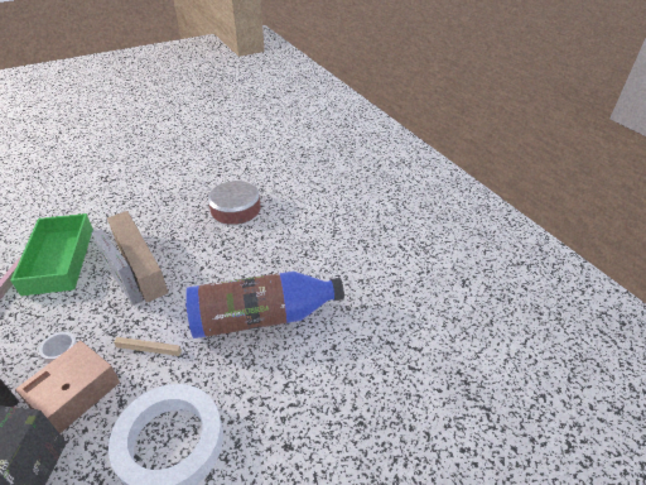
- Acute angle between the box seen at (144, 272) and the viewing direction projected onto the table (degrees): 33
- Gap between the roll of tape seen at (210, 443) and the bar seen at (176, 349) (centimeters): 5.4
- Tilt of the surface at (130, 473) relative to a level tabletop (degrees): 0
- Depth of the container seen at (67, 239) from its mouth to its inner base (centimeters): 2.9
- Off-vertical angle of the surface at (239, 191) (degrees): 90
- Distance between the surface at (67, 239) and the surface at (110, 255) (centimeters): 17.9
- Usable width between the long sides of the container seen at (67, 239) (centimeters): 6.7
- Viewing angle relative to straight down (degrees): 48
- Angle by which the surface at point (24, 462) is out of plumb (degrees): 0
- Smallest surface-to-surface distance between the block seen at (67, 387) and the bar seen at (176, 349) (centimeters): 2.8
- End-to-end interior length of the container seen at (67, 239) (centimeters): 13.0
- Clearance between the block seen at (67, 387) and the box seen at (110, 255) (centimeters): 8.7
